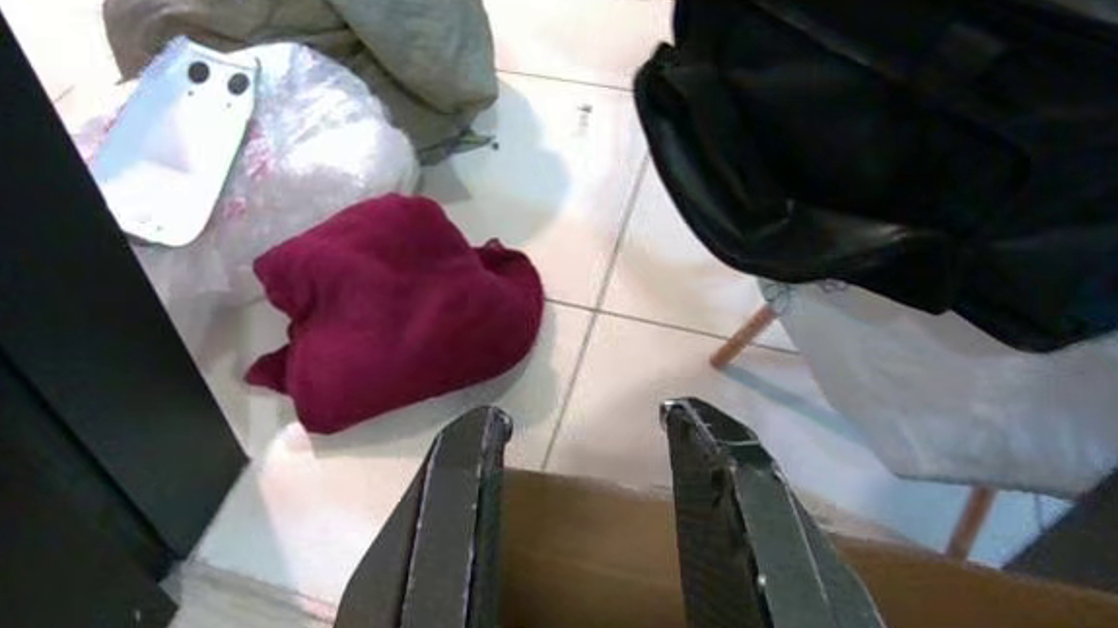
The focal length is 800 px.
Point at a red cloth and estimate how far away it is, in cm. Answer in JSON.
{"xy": [405, 315], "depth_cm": 91.0}
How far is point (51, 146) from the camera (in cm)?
55.8
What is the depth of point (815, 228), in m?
0.583
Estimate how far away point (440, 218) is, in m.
0.933
